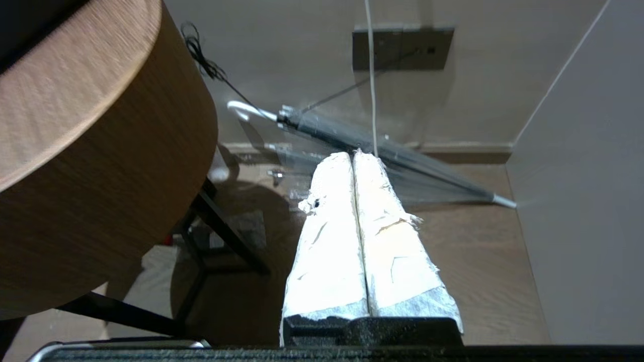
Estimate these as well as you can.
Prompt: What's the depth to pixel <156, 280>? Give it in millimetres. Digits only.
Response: 772

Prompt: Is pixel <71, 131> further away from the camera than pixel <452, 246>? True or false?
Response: False.

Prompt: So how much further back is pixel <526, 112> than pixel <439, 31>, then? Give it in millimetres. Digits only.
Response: 160

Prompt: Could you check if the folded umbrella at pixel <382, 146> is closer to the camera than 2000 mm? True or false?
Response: True.

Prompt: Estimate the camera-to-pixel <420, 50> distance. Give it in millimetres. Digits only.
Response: 579

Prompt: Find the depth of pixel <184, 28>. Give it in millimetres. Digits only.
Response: 581

